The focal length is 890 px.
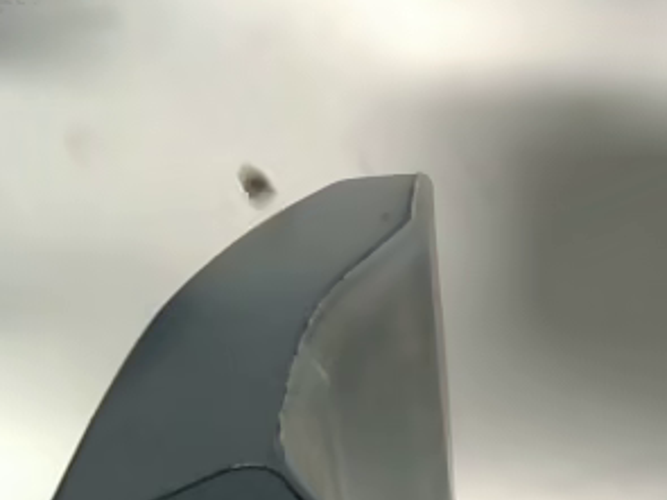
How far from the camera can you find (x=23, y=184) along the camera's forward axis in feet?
0.921

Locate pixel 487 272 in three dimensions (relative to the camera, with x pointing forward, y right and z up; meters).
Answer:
(0.252, 0.045, -0.007)

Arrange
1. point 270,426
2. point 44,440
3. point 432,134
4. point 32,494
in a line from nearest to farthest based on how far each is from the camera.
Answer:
point 270,426 < point 432,134 < point 44,440 < point 32,494

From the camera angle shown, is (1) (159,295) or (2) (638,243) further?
(1) (159,295)

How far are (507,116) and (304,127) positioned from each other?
0.055 metres

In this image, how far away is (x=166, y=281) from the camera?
0.949 ft

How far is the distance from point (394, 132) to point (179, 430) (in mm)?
162

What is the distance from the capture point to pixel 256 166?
25.2cm

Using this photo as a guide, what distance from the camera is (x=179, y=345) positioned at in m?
0.092

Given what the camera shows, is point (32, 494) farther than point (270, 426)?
Yes

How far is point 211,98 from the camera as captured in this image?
243 millimetres

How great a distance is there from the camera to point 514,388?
276mm

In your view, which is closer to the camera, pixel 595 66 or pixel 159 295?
pixel 595 66

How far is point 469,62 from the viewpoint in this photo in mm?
215

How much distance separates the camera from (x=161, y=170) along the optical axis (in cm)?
26.3

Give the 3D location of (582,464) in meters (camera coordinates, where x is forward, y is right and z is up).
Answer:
(0.288, 0.083, -0.072)

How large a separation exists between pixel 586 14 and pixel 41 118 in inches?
6.14

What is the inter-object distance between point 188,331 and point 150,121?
0.555ft

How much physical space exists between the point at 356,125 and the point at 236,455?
0.546 ft

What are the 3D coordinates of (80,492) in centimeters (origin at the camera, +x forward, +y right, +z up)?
(7.8, -2.2, -2.1)

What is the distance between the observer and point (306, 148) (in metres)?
0.244

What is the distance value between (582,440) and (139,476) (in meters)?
0.230

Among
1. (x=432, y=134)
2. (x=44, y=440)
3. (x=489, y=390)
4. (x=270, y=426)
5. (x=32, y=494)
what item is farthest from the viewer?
(x=32, y=494)
